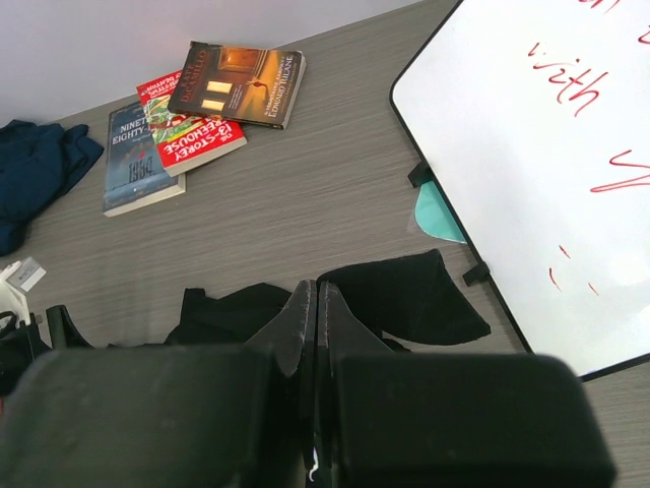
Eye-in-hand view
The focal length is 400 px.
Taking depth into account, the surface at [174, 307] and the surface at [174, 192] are 182 mm apart.
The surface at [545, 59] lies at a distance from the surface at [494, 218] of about 160 mm.
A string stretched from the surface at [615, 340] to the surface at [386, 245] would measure 249 mm.
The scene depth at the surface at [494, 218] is 420 mm.
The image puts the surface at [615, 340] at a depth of 331 mm.
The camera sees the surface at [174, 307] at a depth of 551 mm.
